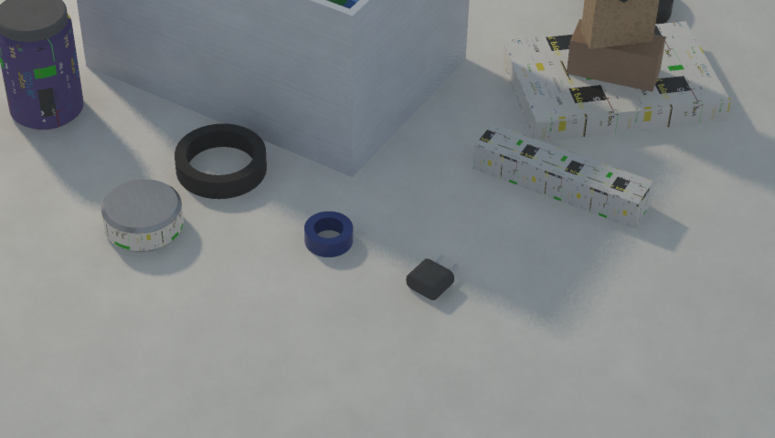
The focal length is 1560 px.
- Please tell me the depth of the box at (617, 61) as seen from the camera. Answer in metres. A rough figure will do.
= 1.8
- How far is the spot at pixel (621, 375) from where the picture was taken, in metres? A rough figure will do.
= 1.5
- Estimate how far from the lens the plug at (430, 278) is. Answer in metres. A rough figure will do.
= 1.6
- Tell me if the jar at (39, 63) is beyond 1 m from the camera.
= yes
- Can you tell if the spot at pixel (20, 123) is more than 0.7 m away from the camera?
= yes
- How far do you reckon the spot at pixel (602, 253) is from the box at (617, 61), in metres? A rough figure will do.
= 0.3
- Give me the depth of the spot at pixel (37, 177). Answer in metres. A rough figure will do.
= 1.7
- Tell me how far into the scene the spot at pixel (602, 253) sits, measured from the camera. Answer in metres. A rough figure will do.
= 1.7
